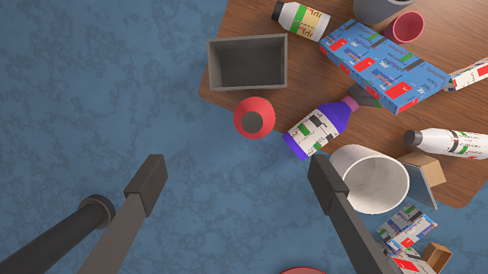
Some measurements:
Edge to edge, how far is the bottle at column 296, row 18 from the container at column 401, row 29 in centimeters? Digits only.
10.3
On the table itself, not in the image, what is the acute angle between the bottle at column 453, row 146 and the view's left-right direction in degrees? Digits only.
7
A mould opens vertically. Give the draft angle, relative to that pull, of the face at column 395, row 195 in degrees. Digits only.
3
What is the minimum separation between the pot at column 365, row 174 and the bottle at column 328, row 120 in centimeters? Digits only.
3.6
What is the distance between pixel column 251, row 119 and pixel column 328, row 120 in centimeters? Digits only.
15.4
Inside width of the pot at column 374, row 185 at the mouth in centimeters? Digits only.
10.0
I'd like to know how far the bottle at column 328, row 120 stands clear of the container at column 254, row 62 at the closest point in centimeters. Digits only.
6.9
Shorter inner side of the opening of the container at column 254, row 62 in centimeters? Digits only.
7.2
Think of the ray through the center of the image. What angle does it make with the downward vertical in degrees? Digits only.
14
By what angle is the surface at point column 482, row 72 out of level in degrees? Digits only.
0
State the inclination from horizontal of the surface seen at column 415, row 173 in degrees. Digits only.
78
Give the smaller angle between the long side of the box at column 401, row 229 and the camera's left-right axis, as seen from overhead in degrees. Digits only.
52
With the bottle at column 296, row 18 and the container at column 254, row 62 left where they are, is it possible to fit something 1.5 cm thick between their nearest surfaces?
Yes
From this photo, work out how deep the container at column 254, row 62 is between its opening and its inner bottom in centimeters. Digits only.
7.6
